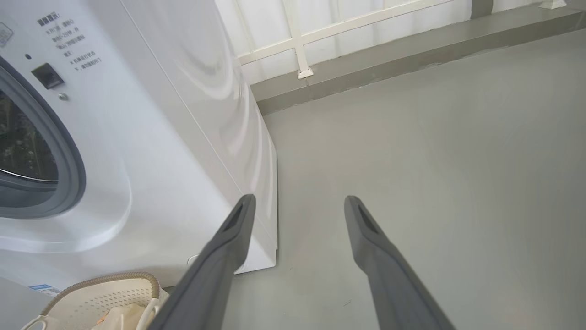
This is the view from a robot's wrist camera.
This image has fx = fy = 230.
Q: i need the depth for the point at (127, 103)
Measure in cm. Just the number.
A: 21.5
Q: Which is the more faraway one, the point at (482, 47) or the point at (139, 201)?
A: point at (482, 47)
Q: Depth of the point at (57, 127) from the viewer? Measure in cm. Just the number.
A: 24.4
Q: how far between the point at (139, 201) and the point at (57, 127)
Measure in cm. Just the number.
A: 12.5
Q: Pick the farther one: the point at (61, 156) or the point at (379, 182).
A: point at (379, 182)
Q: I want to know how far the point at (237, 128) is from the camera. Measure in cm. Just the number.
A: 42.8
